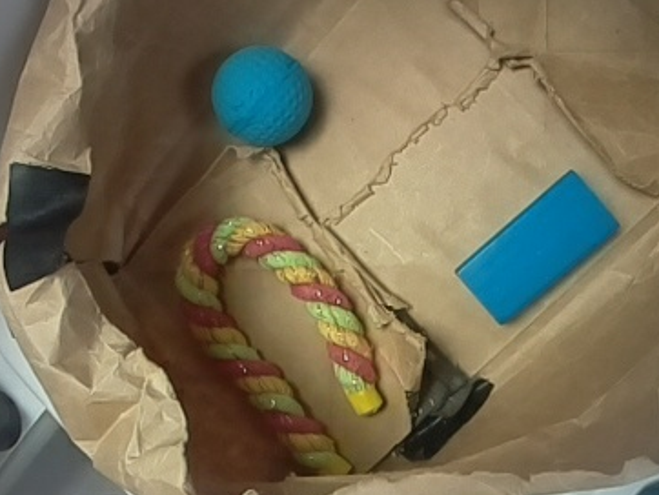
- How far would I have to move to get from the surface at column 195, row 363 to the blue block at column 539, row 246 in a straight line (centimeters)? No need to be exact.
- 16 centimeters.
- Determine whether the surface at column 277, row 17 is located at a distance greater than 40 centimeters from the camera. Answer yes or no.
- No.
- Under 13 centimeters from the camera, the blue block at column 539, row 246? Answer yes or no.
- No.
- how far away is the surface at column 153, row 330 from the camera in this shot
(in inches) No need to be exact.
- 11 inches.
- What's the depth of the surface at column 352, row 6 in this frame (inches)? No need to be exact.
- 11 inches.
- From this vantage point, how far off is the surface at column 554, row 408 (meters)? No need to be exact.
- 0.22 meters.
